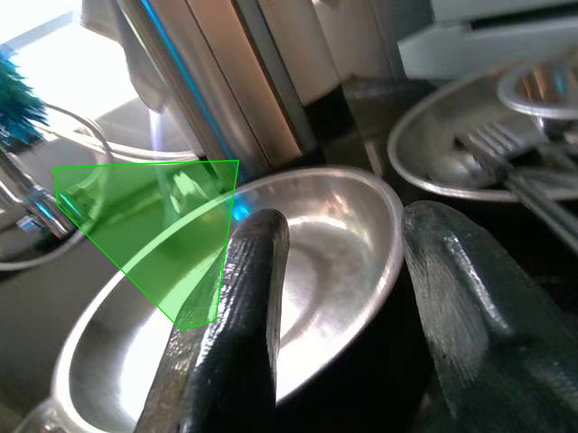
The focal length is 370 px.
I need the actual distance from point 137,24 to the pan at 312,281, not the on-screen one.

24.5cm

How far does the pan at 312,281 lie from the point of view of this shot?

19.3cm

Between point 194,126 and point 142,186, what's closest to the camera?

point 194,126

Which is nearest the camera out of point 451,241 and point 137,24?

point 451,241

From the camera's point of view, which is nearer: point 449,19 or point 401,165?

point 401,165

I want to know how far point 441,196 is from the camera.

17.7cm

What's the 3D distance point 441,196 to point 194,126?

22.9cm

